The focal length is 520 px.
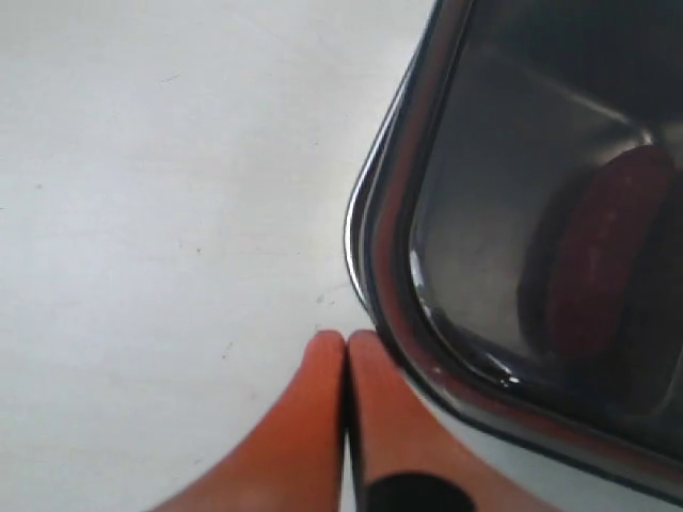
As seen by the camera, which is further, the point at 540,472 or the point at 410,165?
the point at 540,472

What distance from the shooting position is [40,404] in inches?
7.82

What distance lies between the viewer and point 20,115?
20.8 cm

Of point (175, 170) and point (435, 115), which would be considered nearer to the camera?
point (435, 115)

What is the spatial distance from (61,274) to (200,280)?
5.2 cm

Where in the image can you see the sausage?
[608,257]

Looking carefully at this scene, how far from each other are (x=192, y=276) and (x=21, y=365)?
69 mm

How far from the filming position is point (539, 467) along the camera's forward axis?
22.2 centimetres

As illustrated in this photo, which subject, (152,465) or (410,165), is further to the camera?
(152,465)

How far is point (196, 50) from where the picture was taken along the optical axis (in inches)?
8.68

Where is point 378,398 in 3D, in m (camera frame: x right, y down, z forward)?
(0.006, 0.027, 0.087)

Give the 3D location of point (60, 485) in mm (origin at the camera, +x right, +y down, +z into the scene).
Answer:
(-104, 94, 197)

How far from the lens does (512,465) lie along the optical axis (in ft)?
0.72

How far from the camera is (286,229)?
0.22 m

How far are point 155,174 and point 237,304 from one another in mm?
62

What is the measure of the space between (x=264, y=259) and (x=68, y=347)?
8.0cm

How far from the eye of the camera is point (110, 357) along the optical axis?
20.4 cm

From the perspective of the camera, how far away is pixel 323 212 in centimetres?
22.1
